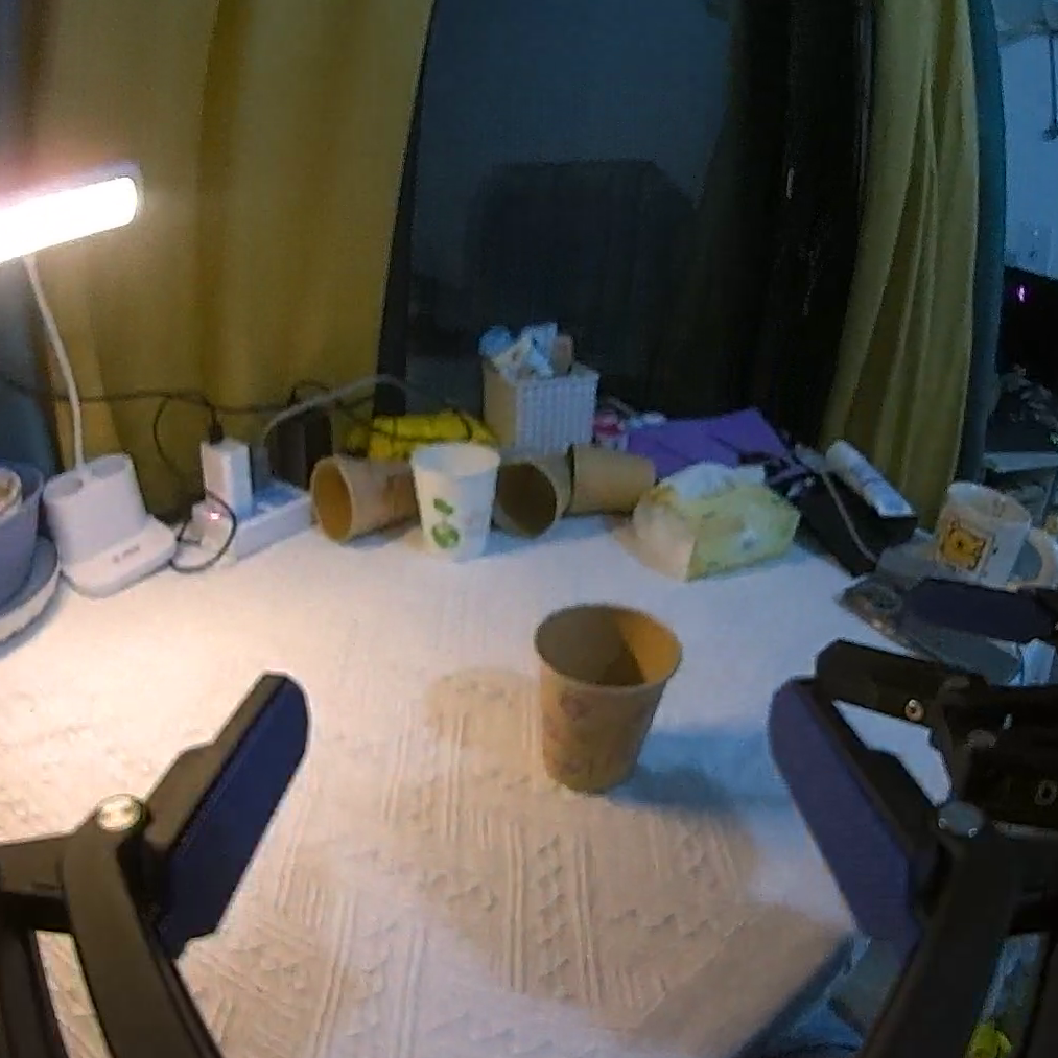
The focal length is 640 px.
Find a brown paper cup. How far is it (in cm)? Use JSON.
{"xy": [604, 661], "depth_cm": 34.2}
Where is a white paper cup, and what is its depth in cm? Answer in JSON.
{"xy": [453, 473], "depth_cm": 53.1}
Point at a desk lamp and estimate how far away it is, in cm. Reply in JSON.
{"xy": [111, 543], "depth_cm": 45.3}
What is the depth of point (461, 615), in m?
0.46
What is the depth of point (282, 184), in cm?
46.0
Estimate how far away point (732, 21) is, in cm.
90.9
